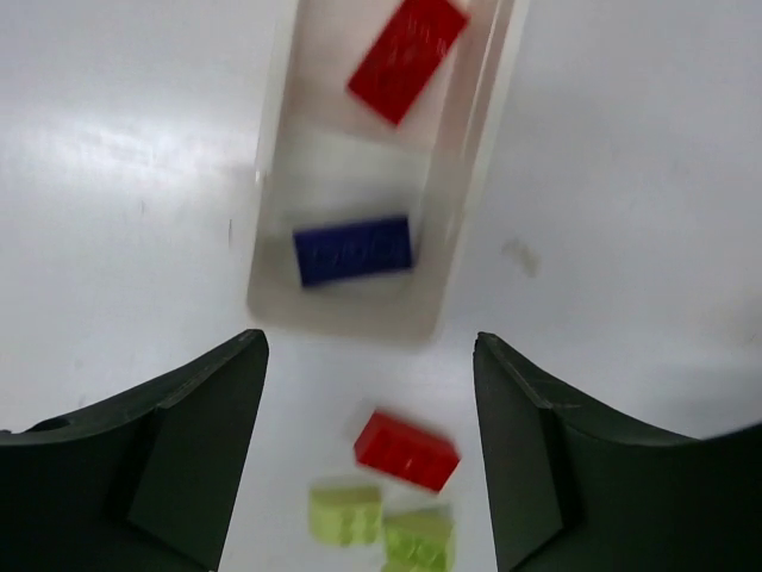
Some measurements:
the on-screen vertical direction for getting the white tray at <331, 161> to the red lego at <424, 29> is up
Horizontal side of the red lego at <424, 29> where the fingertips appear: left
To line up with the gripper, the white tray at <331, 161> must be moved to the right in this image.
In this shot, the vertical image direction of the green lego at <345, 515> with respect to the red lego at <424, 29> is down.
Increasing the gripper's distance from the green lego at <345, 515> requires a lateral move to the right.
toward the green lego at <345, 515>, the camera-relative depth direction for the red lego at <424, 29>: farther
